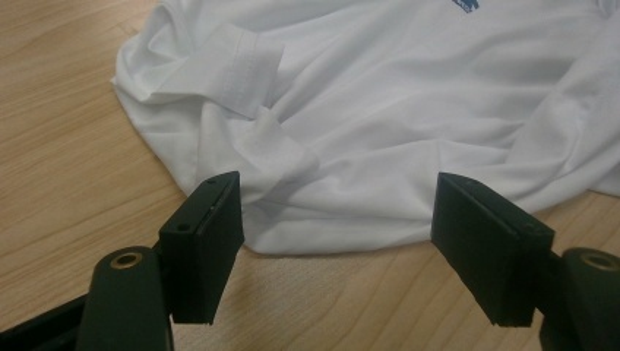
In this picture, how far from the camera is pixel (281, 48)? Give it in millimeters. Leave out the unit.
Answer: 145
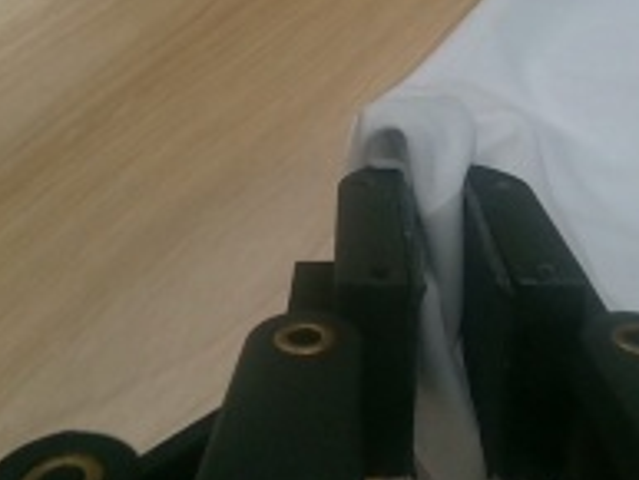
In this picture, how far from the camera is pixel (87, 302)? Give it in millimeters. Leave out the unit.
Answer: 145
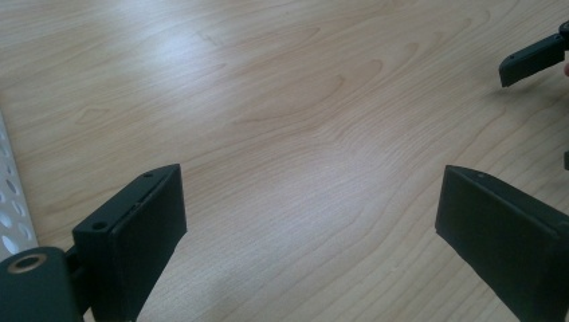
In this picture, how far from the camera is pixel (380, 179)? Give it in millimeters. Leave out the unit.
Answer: 185
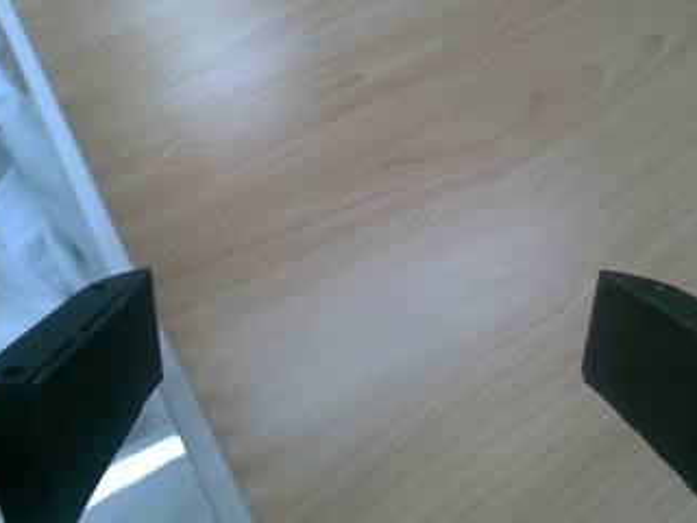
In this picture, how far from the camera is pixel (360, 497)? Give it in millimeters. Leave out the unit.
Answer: 160
